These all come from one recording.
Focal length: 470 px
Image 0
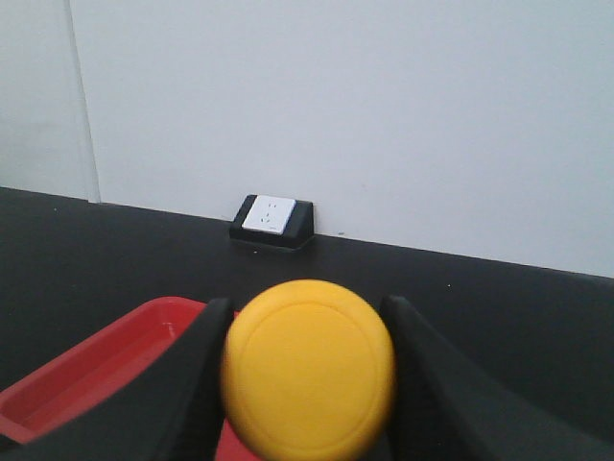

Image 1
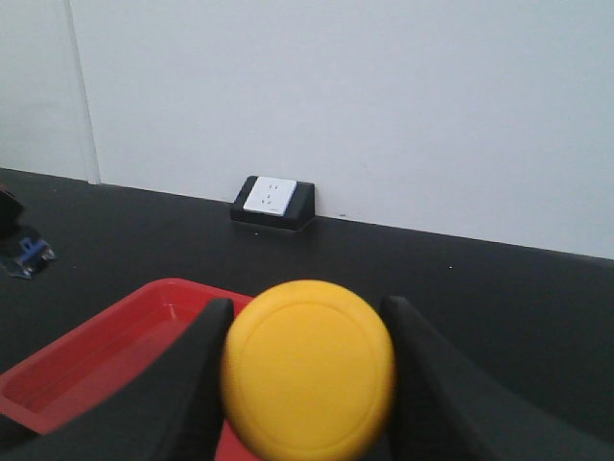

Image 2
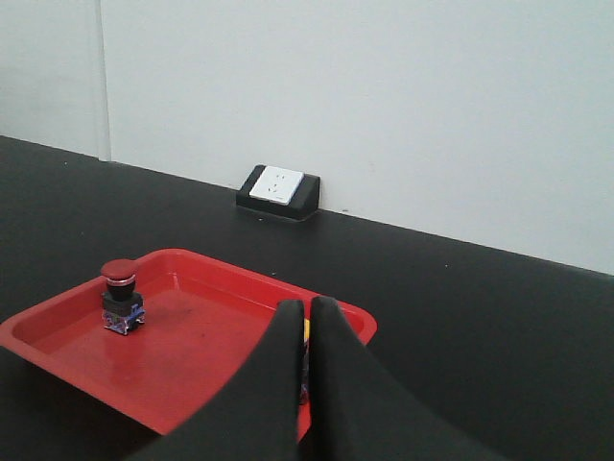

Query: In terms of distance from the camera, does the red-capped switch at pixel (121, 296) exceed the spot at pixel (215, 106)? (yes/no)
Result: no
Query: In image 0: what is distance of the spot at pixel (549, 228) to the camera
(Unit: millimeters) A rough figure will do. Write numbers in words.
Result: seven hundred ninety-nine millimetres
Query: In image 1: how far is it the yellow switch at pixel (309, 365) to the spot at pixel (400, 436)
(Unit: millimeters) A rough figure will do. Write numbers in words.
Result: twenty-four millimetres
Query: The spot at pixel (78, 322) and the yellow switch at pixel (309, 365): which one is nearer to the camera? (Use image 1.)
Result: the yellow switch at pixel (309, 365)
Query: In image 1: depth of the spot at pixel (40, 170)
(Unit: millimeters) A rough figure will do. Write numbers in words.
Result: one thousand two hundred seventy-four millimetres
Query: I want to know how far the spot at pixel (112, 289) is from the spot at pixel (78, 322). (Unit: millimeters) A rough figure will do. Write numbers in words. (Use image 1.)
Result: eighty-six millimetres
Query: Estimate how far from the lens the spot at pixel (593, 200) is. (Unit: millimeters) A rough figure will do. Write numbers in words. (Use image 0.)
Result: seven hundred sixty millimetres
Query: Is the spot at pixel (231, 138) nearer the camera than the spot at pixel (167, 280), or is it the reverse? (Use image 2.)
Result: the spot at pixel (167, 280)
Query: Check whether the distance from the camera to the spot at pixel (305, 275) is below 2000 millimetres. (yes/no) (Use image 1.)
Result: yes
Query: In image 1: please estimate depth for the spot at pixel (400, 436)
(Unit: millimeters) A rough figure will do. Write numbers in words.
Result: ninety-nine millimetres
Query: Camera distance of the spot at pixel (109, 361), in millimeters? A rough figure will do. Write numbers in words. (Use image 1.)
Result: five hundred forty-four millimetres
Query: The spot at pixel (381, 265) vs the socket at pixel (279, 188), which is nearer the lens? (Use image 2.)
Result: the spot at pixel (381, 265)
